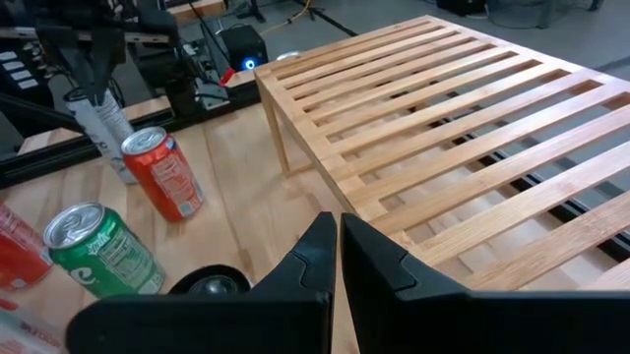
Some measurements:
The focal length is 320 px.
### A horizontal line sweeps down the photo from the top edge. Which of the red can near (154, 157) or the green can near (101, 254) does it touch first?
The red can

### Someone sharing the camera's viewpoint is told to glance toward the green can near (101, 254). With 12 o'clock straight ahead, should they glance nearer 3 o'clock or 9 o'clock?
9 o'clock

### If you were aiming the camera, would you swing it left or right to put the red can near (154, 157) dead centre?
Left

